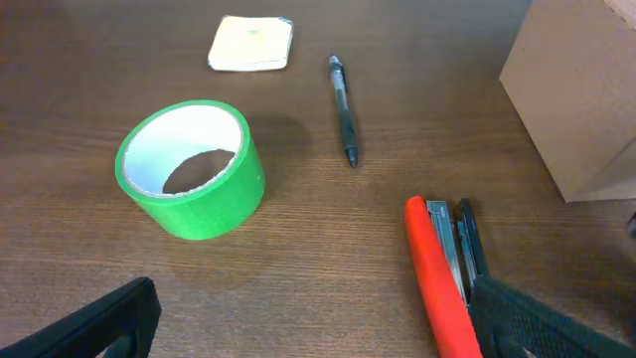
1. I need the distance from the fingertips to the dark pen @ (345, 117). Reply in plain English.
Measured from the fingertips, the dark pen @ (345, 117) is 20.1cm away.
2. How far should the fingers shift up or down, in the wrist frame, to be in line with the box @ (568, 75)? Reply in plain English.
In the end effector frame, the vertical misalignment between the approach axis and the box @ (568, 75) is 4.2cm up.
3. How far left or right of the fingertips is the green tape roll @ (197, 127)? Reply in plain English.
The side-to-side move that centers the gripper on the green tape roll @ (197, 127) is 9.2cm left.
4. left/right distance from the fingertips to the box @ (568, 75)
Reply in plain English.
To be in line with the box @ (568, 75), the fingertips should slide 16.5cm right.
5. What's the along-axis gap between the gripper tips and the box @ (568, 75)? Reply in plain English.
The fingertips would draw level with the box @ (568, 75) after a forward move of 14.9cm.
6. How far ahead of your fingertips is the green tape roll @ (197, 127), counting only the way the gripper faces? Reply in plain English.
To be level with the green tape roll @ (197, 127), the gripper must still advance 16.8cm.
